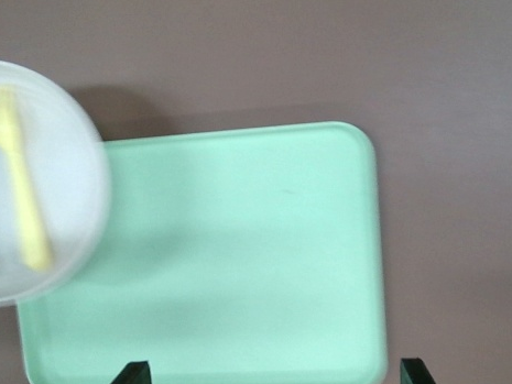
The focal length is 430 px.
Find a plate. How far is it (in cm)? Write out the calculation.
Position in the image: (54, 184)
Edge pixels: (29, 69), (29, 295)
Size in the image = 295 - 69 = 226 px
Actual size ≈ 20.0 cm
Depth = focal length · actual size / size in the image = 430 · 20.0 / 226 = 38.1 cm
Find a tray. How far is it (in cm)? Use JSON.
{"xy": [236, 266], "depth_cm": 42.4}
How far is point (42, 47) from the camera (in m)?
0.422
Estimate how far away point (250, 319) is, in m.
0.426
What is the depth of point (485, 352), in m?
0.404
